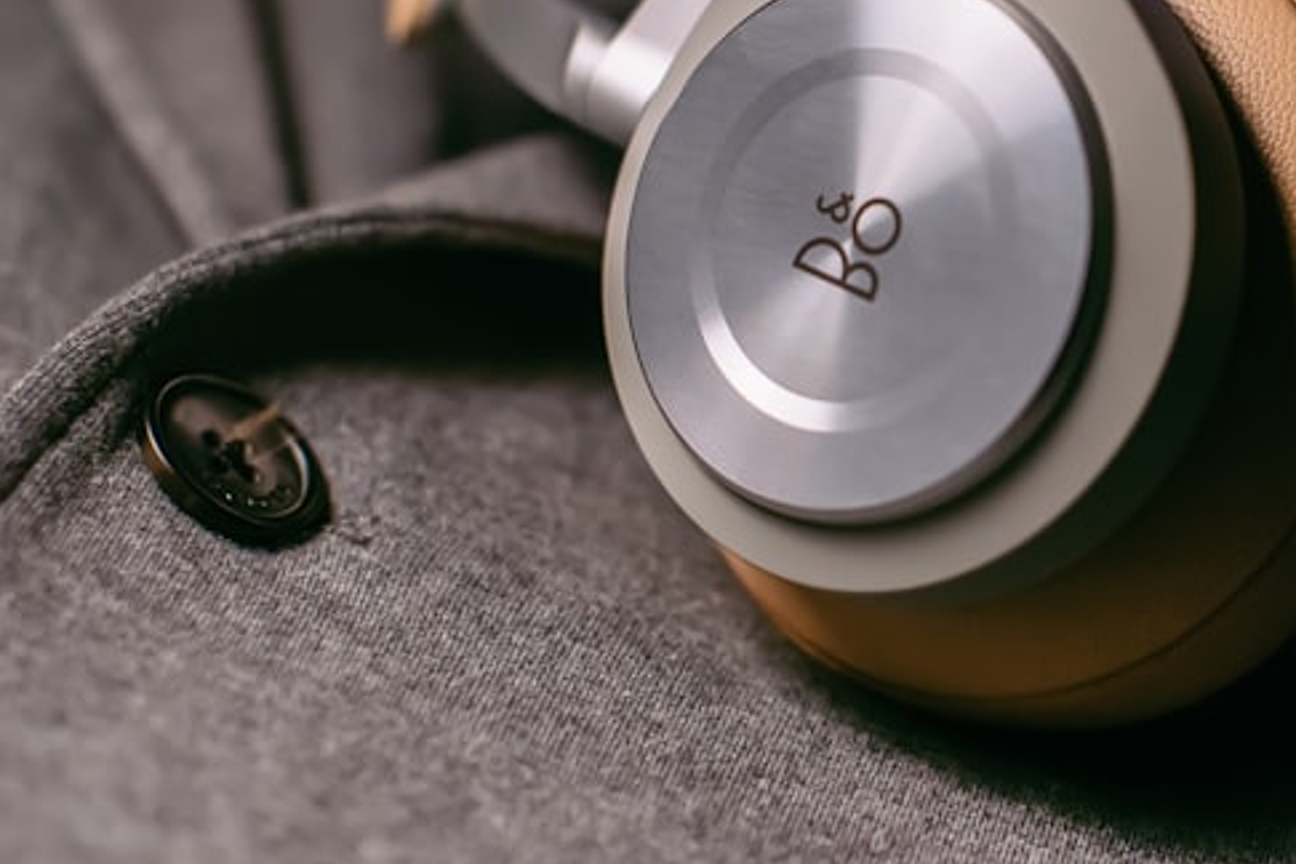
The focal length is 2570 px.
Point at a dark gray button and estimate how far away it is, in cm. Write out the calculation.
Location: (233, 462)
Edges: (153, 396), (318, 529)
Apparent size = sqrt((318 - 153)^2 + (529 - 396)^2) = 212 px
Real size: about 2.3 cm
Distance from the camera = focal length * real size / apparent size = 2570 * 2.3 / 212 = 27.9 cm
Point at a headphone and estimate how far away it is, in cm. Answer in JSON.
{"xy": [1244, 222], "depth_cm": 25.5}
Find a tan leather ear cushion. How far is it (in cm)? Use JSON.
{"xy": [1278, 377], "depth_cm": 25.5}
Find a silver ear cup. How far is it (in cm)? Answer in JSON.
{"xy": [926, 249], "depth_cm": 25.8}
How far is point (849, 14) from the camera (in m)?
0.27
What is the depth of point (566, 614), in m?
0.28
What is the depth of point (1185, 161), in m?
0.25
